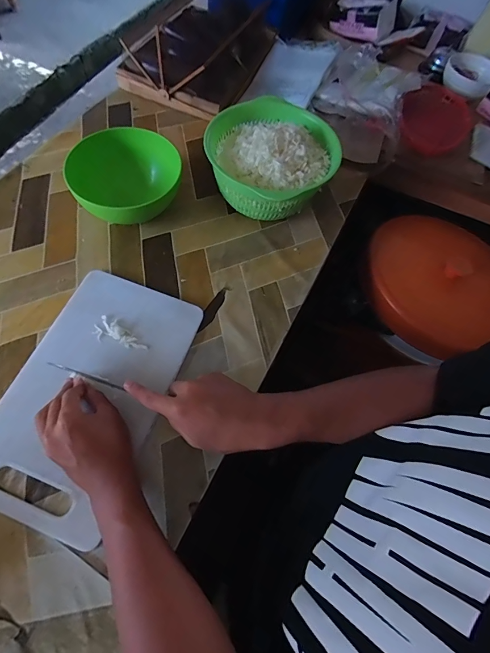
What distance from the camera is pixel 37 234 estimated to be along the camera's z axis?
58.7 centimetres

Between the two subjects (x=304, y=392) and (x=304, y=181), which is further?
(x=304, y=181)

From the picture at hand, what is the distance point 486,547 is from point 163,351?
1.320ft

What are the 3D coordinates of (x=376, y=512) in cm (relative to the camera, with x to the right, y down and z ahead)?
(11.1, 15.6, 33.1)

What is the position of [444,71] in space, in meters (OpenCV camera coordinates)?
(0.487, -0.626, 0.837)

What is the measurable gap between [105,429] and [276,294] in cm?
32.0

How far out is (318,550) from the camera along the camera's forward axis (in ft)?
1.193

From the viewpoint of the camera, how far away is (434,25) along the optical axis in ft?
2.951

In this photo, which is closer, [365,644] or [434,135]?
[365,644]

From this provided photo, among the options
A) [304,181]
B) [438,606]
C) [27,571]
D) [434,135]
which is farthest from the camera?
[434,135]

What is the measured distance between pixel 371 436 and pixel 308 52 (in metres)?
0.851

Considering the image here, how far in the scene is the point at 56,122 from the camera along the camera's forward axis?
1.966 meters

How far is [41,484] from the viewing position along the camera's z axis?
446 millimetres

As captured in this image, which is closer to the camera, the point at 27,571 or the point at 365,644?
the point at 365,644

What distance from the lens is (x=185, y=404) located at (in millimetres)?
408

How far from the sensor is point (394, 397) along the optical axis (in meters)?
0.426

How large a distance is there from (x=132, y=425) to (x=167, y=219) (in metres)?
0.353

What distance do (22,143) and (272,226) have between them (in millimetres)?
2039

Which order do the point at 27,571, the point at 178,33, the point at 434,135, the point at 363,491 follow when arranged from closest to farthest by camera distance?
1. the point at 363,491
2. the point at 27,571
3. the point at 178,33
4. the point at 434,135

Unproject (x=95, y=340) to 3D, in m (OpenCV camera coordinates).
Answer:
(-0.221, 0.017, 0.520)

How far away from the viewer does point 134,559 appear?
35.6cm

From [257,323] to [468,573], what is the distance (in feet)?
1.242

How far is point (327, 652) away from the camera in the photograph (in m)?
0.274
